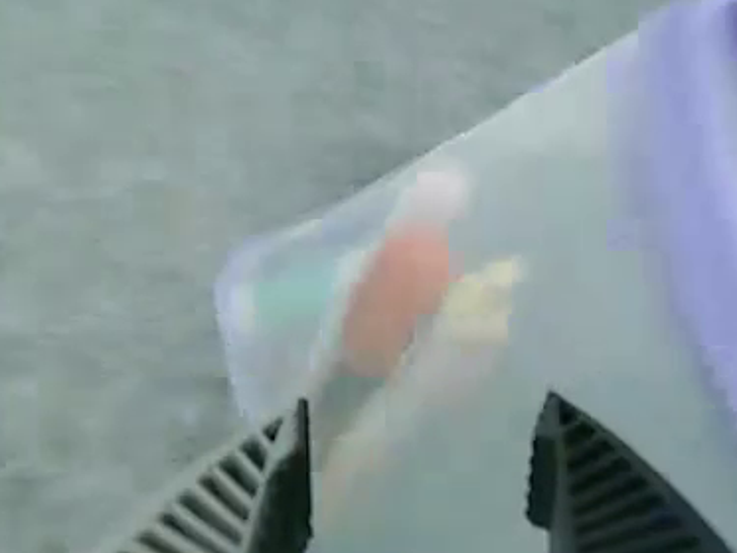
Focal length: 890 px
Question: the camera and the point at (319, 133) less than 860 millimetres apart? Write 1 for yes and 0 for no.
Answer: 1

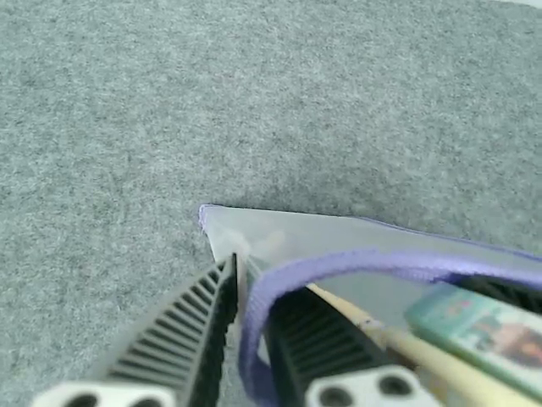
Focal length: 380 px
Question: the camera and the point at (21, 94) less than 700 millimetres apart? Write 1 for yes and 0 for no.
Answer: 1

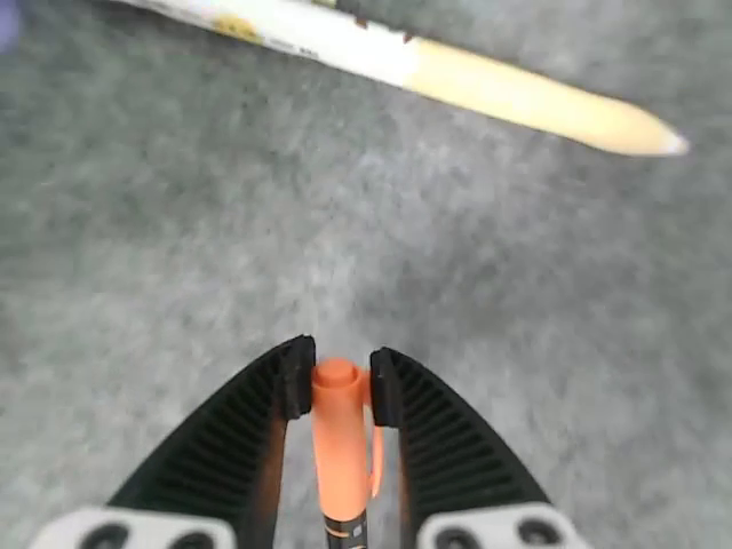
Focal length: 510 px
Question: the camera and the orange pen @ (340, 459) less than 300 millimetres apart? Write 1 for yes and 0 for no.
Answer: 1

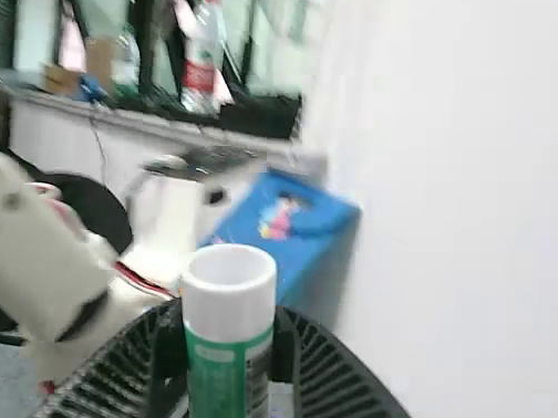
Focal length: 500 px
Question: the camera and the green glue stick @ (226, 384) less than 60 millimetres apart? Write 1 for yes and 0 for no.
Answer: 0

